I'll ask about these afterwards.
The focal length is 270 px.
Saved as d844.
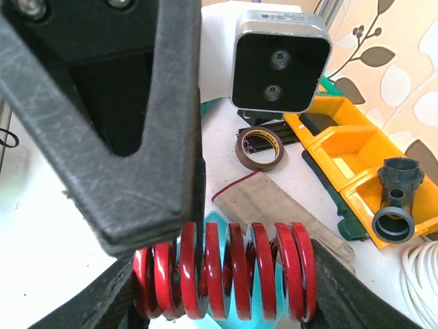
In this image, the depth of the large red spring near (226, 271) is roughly 87 mm.
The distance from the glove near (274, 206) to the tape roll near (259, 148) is 149 mm.
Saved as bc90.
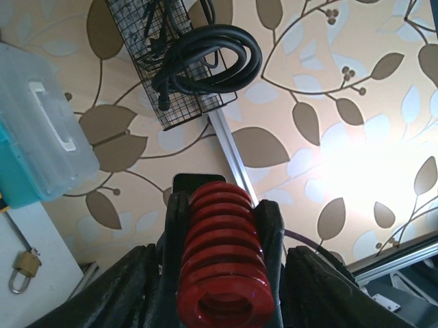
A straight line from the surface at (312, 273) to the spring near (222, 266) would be 25 mm long.
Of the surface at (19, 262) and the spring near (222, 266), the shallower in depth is the spring near (222, 266).
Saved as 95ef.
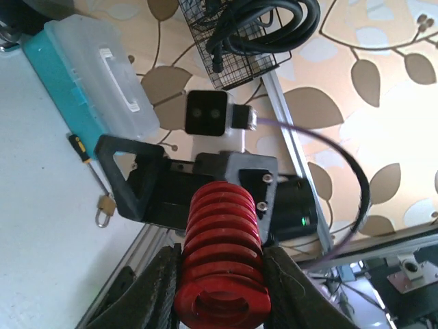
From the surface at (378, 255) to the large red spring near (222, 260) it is 773 mm.
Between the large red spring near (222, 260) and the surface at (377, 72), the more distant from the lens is the surface at (377, 72).
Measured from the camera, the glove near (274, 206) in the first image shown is 466 mm away.
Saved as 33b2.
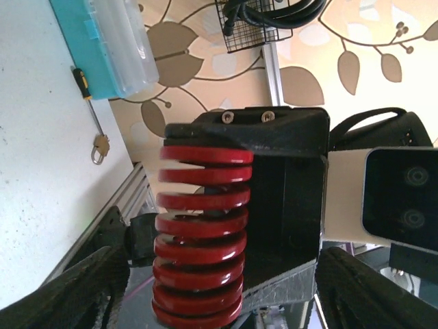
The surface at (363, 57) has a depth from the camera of 669 mm.
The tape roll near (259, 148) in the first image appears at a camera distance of 569 mm.
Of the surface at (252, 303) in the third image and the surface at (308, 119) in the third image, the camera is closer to the surface at (252, 303) in the third image.
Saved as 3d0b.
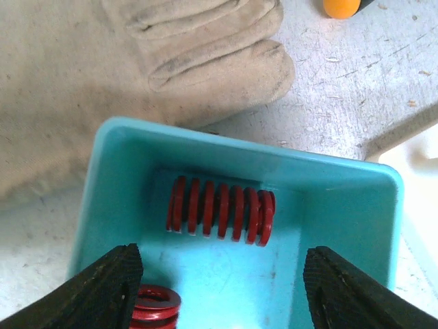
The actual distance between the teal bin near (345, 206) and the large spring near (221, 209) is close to 56 mm.
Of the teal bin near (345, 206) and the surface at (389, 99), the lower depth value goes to the teal bin near (345, 206).
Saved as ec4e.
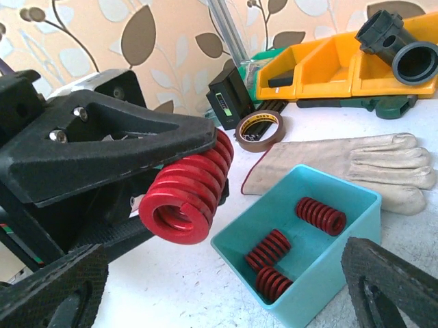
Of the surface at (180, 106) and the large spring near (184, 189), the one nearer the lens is the large spring near (184, 189).
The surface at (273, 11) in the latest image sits 667 mm from the camera.
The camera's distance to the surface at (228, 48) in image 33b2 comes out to 656 mm.
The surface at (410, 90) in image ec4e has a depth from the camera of 401 mm.
